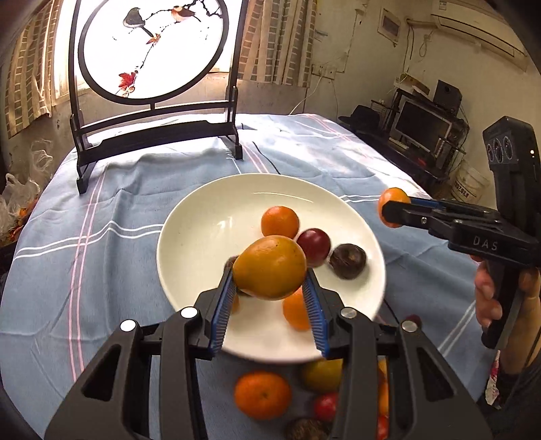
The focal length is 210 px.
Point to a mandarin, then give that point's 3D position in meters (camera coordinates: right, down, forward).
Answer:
(263, 394), at (-0.003, 0.123, 0.111)

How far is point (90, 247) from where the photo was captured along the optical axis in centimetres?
19.9

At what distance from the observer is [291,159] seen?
1.460ft

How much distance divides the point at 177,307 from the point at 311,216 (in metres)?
0.216

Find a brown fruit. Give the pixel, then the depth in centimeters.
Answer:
(348, 261), 21.7 centimeters

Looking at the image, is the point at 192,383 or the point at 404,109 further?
the point at 404,109

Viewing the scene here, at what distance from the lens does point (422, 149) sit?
111.7 cm

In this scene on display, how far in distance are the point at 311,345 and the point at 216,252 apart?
143 mm

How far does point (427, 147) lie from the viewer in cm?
108.1

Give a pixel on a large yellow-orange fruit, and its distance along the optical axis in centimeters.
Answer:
[269,267], 10.0 centimeters

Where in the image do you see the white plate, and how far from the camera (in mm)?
(203,237), 241 mm

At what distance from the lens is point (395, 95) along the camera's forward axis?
119.2 centimetres

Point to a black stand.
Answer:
[152, 51]

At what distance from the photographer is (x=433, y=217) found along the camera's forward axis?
11.9 centimetres

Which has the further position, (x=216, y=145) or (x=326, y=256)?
(x=216, y=145)

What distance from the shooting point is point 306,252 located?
8.64 inches

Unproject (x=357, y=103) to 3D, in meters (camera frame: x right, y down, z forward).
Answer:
(0.660, -0.873, 1.254)

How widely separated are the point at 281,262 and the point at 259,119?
0.634 m

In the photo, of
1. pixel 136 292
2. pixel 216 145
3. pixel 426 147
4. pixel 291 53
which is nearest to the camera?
pixel 136 292

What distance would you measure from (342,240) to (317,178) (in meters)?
0.172

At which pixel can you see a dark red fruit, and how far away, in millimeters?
(314, 243), 218 millimeters

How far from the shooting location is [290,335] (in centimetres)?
17.0

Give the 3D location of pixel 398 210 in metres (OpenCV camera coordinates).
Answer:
(0.106, -0.010, 0.146)
